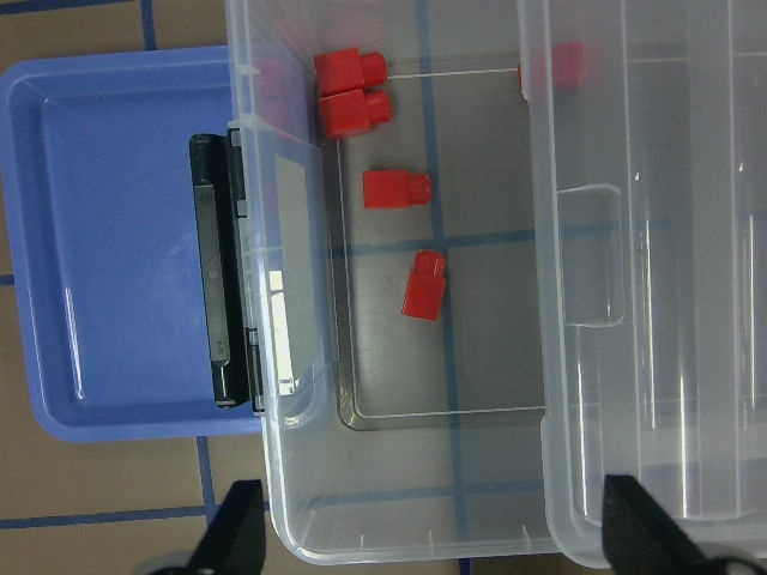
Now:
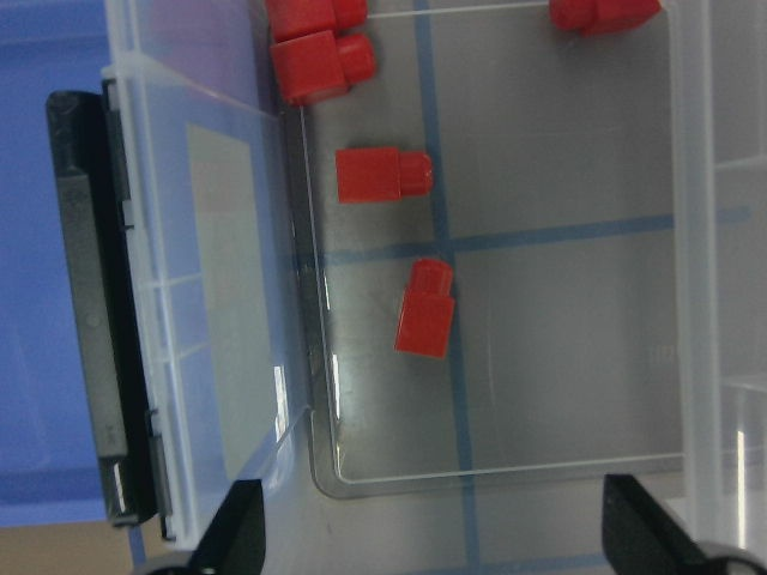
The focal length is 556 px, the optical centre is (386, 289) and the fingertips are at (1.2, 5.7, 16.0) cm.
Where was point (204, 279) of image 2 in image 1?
[282, 251]
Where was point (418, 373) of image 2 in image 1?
[419, 335]
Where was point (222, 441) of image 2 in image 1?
[289, 357]
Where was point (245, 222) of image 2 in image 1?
[302, 218]
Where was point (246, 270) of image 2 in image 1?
[303, 250]
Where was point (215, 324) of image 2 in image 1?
[287, 279]
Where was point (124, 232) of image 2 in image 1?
[235, 220]
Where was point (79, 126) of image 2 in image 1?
[208, 155]
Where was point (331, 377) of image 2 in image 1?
[354, 338]
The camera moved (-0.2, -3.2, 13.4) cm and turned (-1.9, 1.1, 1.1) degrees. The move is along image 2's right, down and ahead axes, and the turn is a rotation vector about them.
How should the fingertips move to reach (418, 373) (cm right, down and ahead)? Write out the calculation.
Match in image 1: (419, 335)
Lens distortion: small
Without the rotation = (419, 335) rotated by (1.9, -1.1, -1.1) degrees = (409, 316)
Parallax in y = 316 − 373 = -57 px
Pixels from centre = 316 − 289 = 27 px
Depth = (focal length × move down − pixels from centre × move ahead) ÷ parallax = (556 × (-3.2) − 27 × 13.4) ÷ (-57) = (-1779.2 − 361.8) ÷ (-57) = -2141 ÷ (-57) = 37.6 cm
Right of the camera = (x − centre x) × depth ÷ focal length = (418 − 386) × 37.6 ÷ 556 = 2.2 cm
Down from the camera = (y − centre y) × depth ÷ focal length = (373 − 289) × 37.6 ÷ 556 = 5.7 cm
Offset = (right, down, depth) − fingertips = (2.2, 5.7, 37.6) − (1.2, 5.7, 16.0) = (1.0, 0.0, 21.6) cm
Is that point where the fingertips would close? no
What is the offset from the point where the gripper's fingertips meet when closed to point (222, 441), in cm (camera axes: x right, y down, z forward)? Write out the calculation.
Match in image 1: (289, 357)
Lens distortion: small
Without the rotation = (289, 357) rotated by (1.9, -1.1, -1.1) degrees = (279, 341)
Parallax in y = 341 − 441 = -100 px
Pixels from centre = 341 − 289 = 52 px
Depth = (focal length × move down − pixels from centre × move ahead) ÷ parallax = (556 × (-3.2) − 52 × 13.4) ÷ (-100) = (-1779.2 − 696.8) ÷ (-100) = -2476 ÷ (-100) = 24.8 cm
Right of the camera = (x − centre x) × depth ÷ focal length = (222 − 386) × 24.8 ÷ 556 = -7.3 cm
Down from the camera = (y − centre y) × depth ÷ focal length = (441 − 289) × 24.8 ÷ 556 = 6.8 cm
Offset = (right, down, depth) − fingertips = (-7.3, 6.8, 24.8) − (1.2, 5.7, 16.0) = (-8.5, 1.1, 8.8) cm
Is that point where the fingertips would close? no
